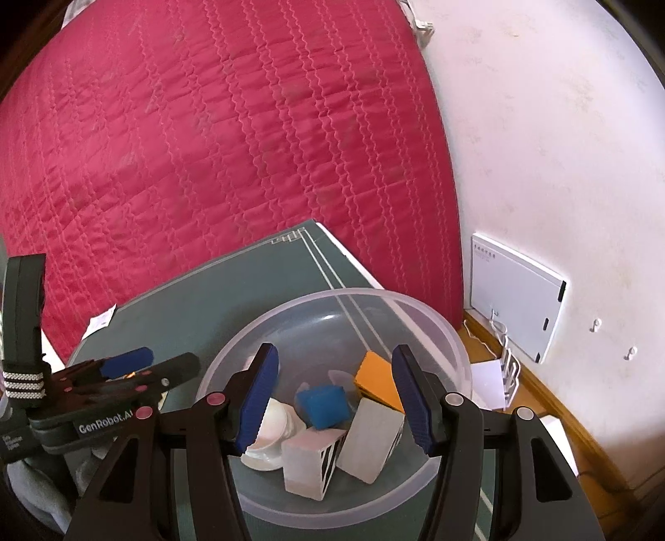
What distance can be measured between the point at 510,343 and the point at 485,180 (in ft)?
1.836

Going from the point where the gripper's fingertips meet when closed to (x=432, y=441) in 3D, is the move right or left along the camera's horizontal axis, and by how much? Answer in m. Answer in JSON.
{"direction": "right", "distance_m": 0.028}

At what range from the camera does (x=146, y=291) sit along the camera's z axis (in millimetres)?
569

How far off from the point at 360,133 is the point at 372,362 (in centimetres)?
61.5

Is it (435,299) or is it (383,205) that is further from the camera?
(435,299)

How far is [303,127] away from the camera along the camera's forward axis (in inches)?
21.71

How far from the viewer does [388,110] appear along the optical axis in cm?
58.0

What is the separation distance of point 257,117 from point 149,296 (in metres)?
0.513

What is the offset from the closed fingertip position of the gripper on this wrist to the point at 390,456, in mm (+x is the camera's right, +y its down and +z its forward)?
(36, 77, 6)

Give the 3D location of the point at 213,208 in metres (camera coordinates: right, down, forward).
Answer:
(-0.293, -0.180, 0.566)

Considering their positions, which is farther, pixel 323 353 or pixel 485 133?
pixel 485 133

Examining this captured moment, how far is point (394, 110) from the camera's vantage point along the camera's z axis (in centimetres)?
58.3

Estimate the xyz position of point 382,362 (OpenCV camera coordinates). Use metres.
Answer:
(0.034, 0.056, 0.170)

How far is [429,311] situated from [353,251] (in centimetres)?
52.6

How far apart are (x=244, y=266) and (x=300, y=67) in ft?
1.702

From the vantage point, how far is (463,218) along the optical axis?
786 millimetres

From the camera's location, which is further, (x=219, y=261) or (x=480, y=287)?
(x=480, y=287)

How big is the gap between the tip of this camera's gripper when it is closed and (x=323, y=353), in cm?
11.4

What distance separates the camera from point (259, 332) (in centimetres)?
25.3

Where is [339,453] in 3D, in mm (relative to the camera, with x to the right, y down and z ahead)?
(4, 113, 142)

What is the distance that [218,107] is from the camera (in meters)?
0.473

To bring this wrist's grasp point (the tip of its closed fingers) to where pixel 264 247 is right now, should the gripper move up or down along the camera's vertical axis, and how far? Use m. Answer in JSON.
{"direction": "up", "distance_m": 0.112}

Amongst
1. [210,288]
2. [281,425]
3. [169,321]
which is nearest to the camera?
[281,425]

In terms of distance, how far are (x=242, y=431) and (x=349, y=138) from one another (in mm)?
675

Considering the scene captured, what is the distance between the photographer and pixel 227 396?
7.6 centimetres

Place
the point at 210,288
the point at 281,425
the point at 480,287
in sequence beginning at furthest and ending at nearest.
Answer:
the point at 480,287 → the point at 210,288 → the point at 281,425

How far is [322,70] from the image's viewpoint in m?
0.492
